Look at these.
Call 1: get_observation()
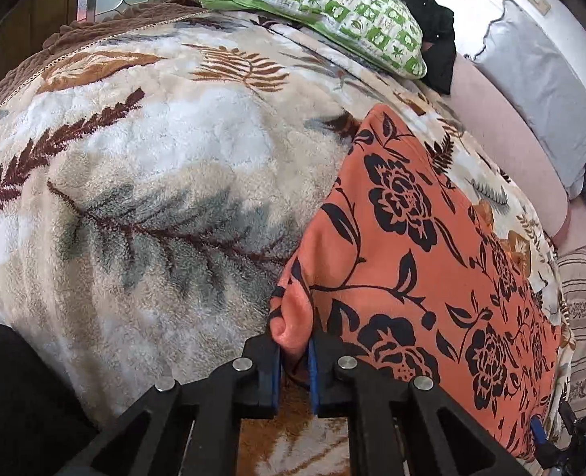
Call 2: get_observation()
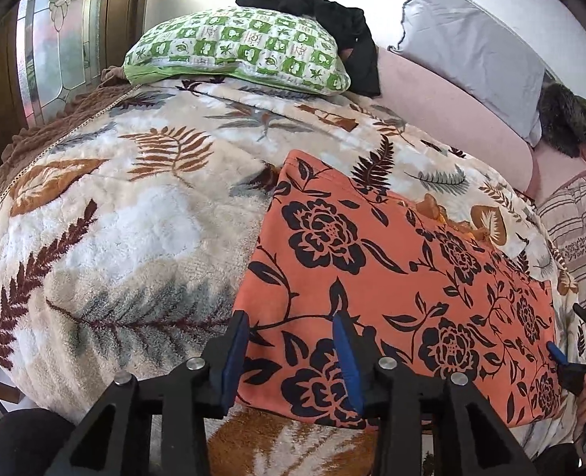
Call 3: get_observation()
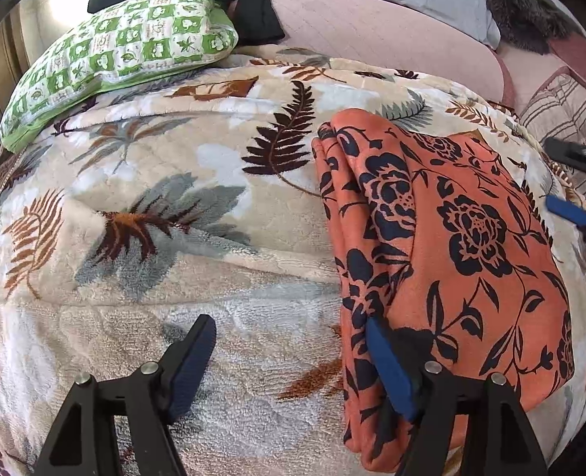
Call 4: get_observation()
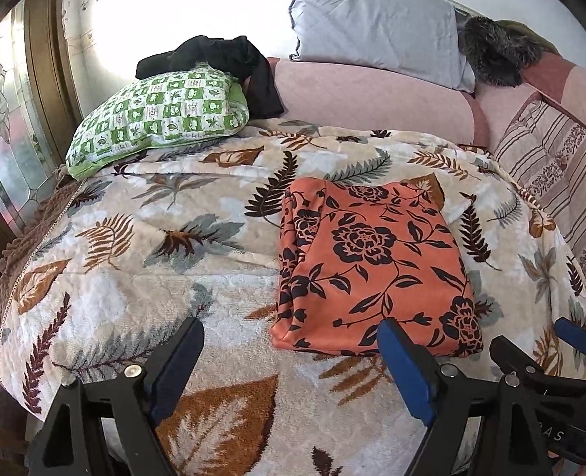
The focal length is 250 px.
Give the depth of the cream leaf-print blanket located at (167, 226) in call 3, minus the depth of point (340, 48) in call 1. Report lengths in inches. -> -9.4in
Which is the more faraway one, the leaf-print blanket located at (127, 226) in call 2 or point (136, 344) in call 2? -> the leaf-print blanket located at (127, 226) in call 2
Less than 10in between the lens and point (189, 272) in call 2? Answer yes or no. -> yes
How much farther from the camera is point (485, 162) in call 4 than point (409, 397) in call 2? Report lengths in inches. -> 20.5in
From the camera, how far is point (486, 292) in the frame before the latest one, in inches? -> 4.4in
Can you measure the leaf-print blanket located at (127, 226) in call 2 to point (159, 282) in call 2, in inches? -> 2.7in
